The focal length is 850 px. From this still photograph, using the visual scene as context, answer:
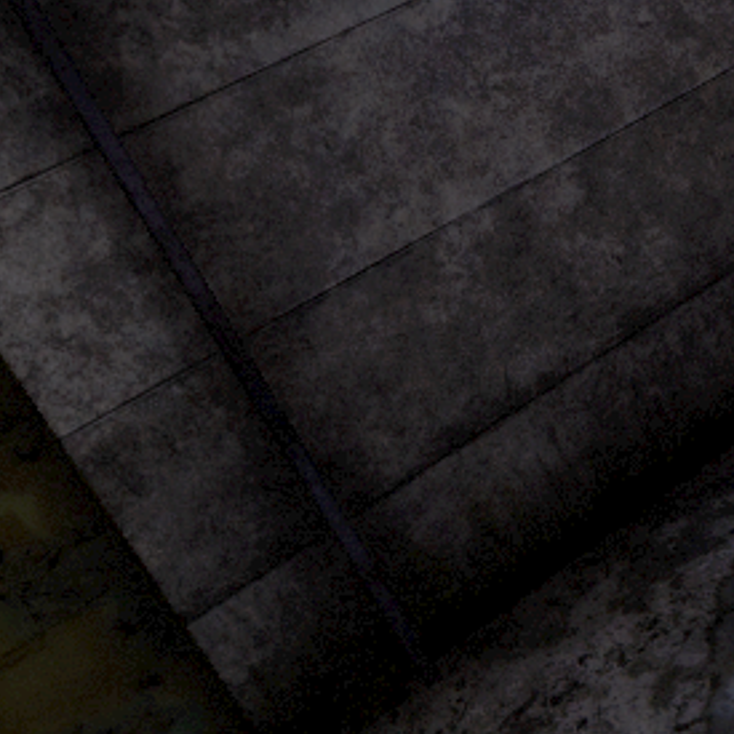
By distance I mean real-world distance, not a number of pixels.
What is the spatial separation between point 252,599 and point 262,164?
2674 mm

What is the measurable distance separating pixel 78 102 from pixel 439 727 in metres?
4.07

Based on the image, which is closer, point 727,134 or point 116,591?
point 116,591

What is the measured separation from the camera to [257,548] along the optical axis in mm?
5456

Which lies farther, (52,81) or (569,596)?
(569,596)

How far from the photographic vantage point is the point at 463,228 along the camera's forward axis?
5591 mm

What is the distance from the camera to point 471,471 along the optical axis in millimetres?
5730

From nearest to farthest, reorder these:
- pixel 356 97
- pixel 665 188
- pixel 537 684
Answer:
pixel 537 684 < pixel 356 97 < pixel 665 188

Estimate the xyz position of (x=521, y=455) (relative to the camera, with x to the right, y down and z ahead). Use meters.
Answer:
(1.10, 0.61, 5.80)

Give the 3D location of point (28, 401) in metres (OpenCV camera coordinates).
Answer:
(-1.91, 0.20, 5.29)

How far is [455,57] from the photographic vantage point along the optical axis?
5.49 meters

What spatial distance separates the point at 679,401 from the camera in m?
6.05

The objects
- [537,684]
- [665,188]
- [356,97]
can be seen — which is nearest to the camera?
[537,684]

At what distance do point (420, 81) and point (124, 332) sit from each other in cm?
239

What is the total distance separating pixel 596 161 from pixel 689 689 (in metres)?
3.47

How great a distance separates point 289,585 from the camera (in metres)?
5.52

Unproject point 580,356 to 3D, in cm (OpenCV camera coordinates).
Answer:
(153, -7, 585)

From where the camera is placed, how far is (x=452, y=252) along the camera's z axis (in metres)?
5.59

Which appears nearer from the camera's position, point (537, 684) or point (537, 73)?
point (537, 684)

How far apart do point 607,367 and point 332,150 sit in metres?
2.40

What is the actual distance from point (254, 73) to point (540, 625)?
3878 mm

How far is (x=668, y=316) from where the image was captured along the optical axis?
5.98 m

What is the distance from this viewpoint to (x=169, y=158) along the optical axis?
204 inches
